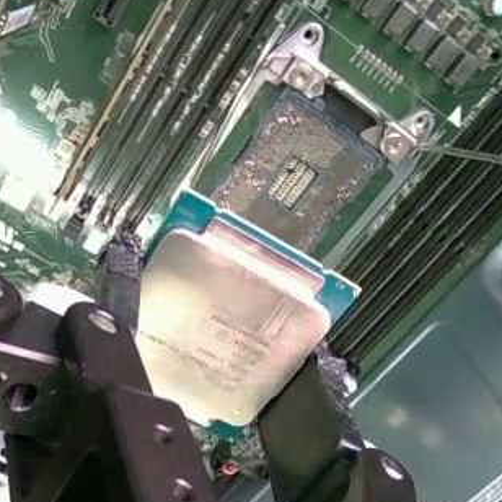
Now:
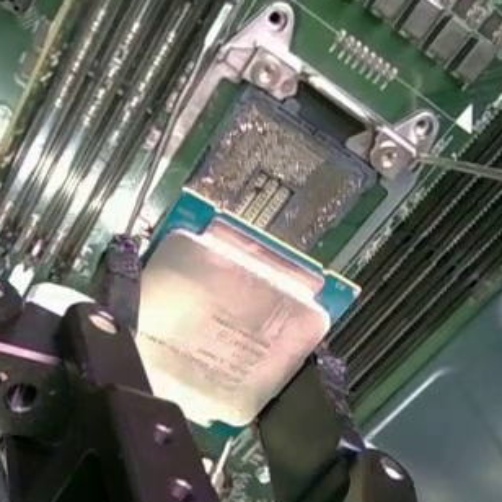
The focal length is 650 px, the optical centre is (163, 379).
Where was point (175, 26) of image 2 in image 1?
[230, 39]
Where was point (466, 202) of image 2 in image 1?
[456, 183]
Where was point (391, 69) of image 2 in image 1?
[398, 76]
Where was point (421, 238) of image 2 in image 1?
[419, 213]
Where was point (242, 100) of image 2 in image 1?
[280, 98]
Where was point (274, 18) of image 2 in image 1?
[308, 35]
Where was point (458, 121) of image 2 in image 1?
[450, 118]
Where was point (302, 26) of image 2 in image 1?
[329, 42]
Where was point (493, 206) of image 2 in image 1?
[476, 187]
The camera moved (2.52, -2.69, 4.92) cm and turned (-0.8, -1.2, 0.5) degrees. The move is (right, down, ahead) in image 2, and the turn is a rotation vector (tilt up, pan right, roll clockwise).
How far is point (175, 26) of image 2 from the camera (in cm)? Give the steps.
Same point in image 1: (230, 39)
Lens distortion: small
Without the rotation = (230, 39) rotated by (0.8, 1.2, -0.5) degrees = (241, 26)
Shift in x = 241 − 175 = 66 px
Pixels from centre = 241 − 163 = 78 px
Depth = (focal length × move right − pixels from centre × move ahead) ÷ shift = (650 × 2.52 − 78 × 4.92) ÷ 66 = (1638 − 383.76) ÷ 66 = 1254.24 ÷ 66 = 19.0 cm
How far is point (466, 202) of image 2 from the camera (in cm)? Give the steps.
Same point in image 1: (456, 183)
Lens distortion: small
Without the rotation = (456, 183) rotated by (0.8, 1.2, -0.5) degrees = (472, 168)
Shift in y = 168 − 202 = -34 px
Pixels from centre = 168 − 379 = -211 px
Depth = (focal length × move down − pixels from centre × move ahead) ÷ shift = (650 × (-2.69) − (-211) × 4.92) ÷ (-34) = (-1748.5 − (-1038.12)) ÷ (-34) = -710.38 ÷ (-34) = 20.9 cm
